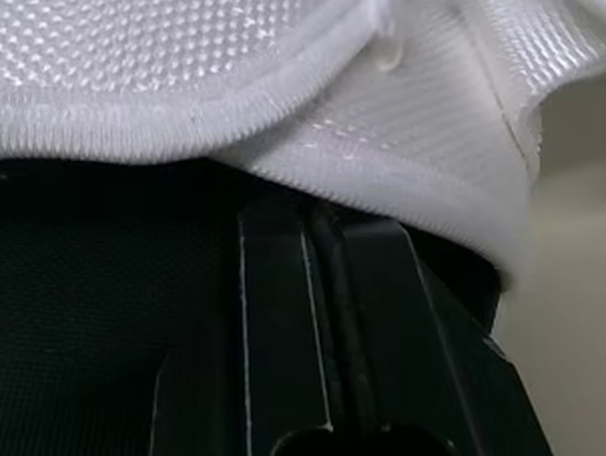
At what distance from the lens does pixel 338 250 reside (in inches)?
3.06

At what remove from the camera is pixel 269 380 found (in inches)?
2.43

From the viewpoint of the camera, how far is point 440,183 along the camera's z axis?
0.087 m

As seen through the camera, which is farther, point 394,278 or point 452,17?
point 452,17

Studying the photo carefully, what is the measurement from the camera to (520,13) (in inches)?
3.74

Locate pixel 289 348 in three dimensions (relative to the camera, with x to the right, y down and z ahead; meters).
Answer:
(-0.001, 0.010, 0.064)

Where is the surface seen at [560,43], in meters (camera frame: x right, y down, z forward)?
(0.030, -0.021, 0.093)

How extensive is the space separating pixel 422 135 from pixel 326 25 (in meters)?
0.016

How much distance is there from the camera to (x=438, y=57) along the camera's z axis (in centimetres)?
9.5

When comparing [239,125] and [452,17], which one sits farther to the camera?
[452,17]

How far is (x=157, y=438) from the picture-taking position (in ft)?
0.196

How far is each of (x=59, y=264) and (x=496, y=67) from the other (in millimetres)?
58

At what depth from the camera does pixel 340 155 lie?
3.14 inches

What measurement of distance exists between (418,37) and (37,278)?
2.09 inches

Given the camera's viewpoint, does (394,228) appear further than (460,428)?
Yes

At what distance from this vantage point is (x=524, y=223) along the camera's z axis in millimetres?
106

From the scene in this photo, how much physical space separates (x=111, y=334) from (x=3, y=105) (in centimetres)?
2.9

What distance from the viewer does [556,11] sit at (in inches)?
3.68

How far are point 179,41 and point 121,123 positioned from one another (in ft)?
0.036

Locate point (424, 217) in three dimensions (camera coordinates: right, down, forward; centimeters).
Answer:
(1.3, -0.1, 8.6)

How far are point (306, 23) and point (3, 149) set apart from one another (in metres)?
0.034
